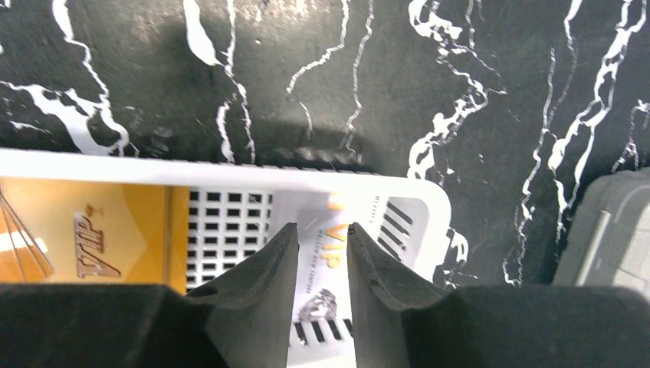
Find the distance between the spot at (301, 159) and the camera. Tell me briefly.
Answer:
The depth of the spot at (301, 159) is 16.3 cm.
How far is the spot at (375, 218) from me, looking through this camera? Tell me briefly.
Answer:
The spot at (375, 218) appears at a camera distance of 17.7 cm.
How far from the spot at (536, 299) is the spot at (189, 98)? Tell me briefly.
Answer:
Going straight from the spot at (189, 98) to the spot at (536, 299) covers 13.9 cm.
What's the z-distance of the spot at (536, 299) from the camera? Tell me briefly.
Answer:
The z-distance from the camera to the spot at (536, 299) is 3.3 cm.
